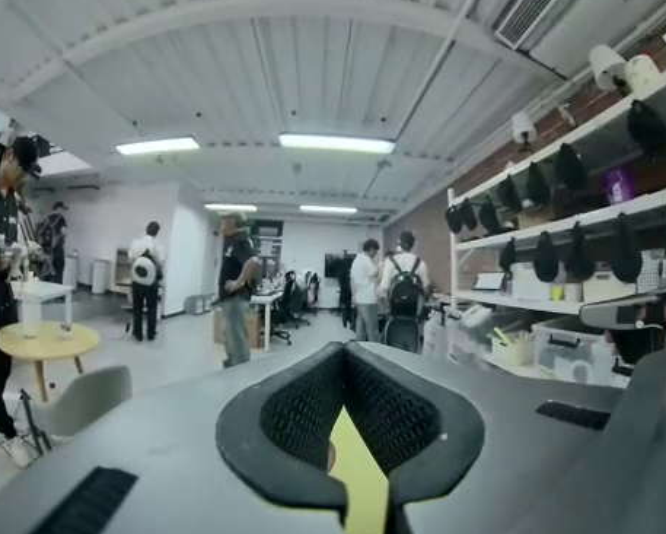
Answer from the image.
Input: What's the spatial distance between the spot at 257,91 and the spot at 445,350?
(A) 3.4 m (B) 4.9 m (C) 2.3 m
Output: A
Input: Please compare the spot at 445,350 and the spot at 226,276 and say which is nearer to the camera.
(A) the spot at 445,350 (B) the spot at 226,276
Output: B
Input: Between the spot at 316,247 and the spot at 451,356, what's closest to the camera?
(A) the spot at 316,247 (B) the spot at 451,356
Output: B
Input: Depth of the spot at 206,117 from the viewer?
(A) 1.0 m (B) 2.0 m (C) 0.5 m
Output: B
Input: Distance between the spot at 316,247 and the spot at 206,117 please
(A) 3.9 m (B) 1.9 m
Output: A
